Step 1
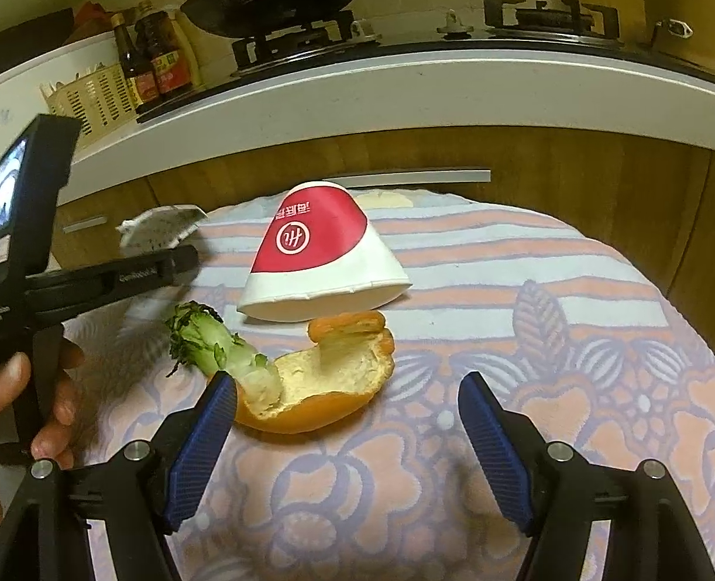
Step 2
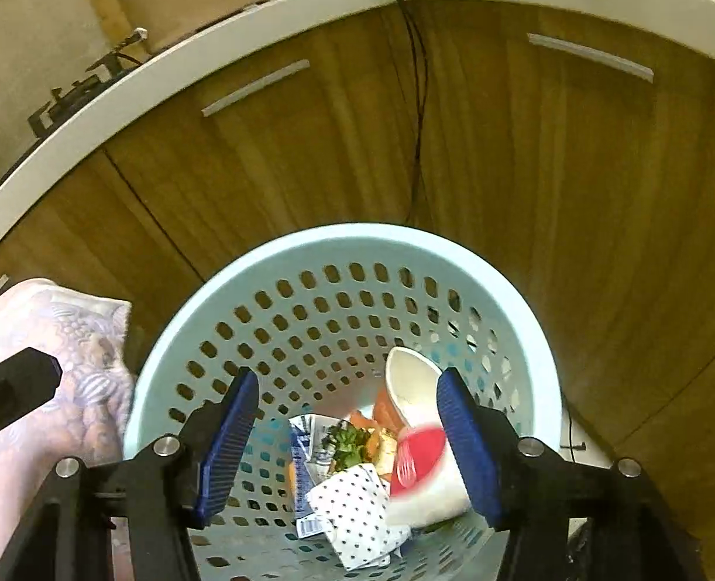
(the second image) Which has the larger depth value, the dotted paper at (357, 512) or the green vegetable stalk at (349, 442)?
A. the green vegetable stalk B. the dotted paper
A. the green vegetable stalk
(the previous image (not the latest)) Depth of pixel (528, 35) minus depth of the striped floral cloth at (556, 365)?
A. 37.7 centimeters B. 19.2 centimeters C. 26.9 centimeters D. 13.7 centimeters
B. 19.2 centimeters
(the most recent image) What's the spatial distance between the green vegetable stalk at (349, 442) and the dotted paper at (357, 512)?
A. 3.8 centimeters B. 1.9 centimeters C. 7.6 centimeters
C. 7.6 centimeters
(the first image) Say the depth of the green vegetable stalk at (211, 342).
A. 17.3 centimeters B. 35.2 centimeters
A. 17.3 centimeters
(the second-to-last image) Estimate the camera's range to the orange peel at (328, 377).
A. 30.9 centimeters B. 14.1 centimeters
B. 14.1 centimeters
